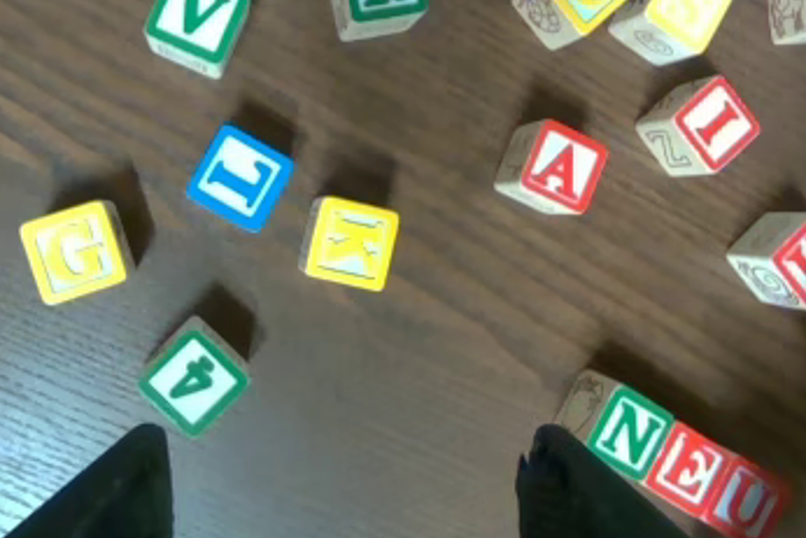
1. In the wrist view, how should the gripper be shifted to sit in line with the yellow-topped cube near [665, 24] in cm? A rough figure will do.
right: 13 centimeters / up: 0 centimeters
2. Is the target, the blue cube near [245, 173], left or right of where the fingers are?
left
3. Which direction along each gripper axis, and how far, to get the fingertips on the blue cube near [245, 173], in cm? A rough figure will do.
left: 3 centimeters / down: 4 centimeters / forward: 18 centimeters
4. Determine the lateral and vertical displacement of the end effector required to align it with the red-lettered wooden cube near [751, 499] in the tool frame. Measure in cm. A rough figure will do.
right: 17 centimeters / down: 17 centimeters
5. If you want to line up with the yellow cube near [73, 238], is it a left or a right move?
left
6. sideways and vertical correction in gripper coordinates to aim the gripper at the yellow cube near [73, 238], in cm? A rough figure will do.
left: 9 centimeters / down: 6 centimeters
